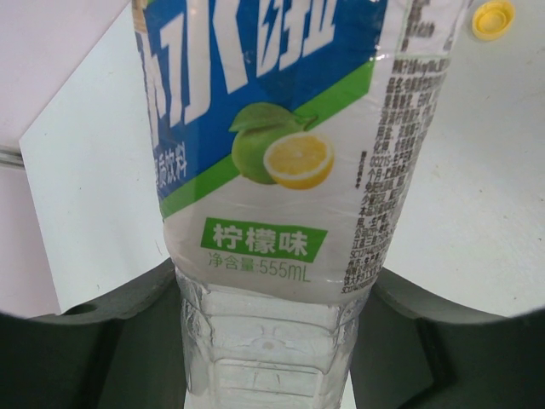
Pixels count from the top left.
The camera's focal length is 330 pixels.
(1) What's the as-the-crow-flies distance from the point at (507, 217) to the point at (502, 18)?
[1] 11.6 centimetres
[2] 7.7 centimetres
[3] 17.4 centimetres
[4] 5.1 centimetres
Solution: [3] 17.4 centimetres
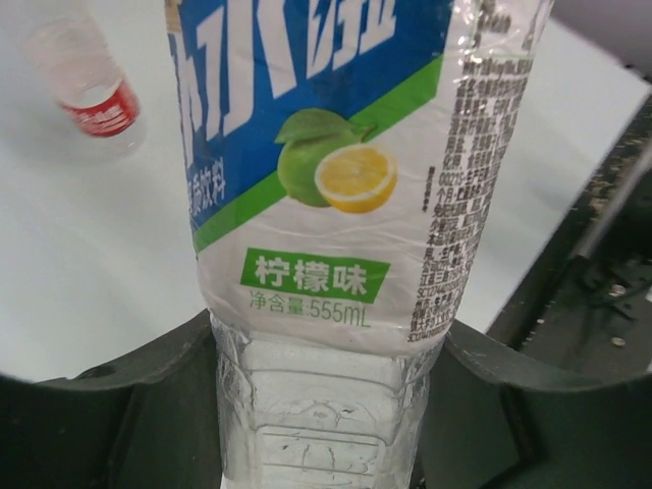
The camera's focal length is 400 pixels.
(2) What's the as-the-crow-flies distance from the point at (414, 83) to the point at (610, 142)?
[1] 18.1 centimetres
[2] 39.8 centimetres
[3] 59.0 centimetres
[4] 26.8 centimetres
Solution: [3] 59.0 centimetres
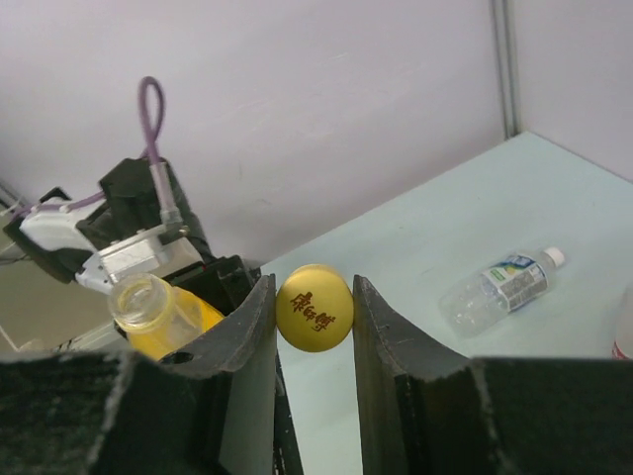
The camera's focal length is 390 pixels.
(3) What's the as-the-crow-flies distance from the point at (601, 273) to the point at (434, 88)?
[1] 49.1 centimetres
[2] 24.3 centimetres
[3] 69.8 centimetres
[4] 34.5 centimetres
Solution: [1] 49.1 centimetres
